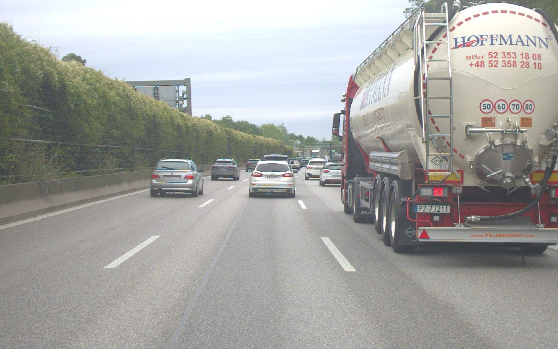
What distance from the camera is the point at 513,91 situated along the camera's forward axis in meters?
12.8

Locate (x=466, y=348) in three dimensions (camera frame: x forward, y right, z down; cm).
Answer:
(808, 153, 143)

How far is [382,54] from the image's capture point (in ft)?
66.1

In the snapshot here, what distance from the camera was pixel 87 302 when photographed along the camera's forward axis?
412 inches

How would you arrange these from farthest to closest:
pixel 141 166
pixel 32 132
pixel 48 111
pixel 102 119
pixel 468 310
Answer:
1. pixel 141 166
2. pixel 102 119
3. pixel 48 111
4. pixel 32 132
5. pixel 468 310

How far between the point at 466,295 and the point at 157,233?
384 inches

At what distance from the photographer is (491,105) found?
42.1ft

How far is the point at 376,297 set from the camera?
10958mm

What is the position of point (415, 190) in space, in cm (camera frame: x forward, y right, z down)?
(1499, 208, 29)

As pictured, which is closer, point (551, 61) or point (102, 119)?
point (551, 61)

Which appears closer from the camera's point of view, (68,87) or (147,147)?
(68,87)

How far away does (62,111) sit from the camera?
31803 millimetres

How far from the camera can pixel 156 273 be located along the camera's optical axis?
13119mm

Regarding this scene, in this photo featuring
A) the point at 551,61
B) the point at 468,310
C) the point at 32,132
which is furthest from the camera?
the point at 32,132

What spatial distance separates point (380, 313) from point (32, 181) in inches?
718

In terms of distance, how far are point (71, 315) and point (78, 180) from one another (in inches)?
894

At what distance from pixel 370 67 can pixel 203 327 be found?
14791mm

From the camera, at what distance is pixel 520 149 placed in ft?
41.8

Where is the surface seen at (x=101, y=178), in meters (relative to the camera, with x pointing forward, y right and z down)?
(35.78, -6.30, 0.26)

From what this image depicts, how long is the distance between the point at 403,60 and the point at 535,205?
427cm

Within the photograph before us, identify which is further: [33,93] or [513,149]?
[33,93]

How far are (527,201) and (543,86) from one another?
3445mm

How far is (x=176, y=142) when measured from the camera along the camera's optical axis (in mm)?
61125
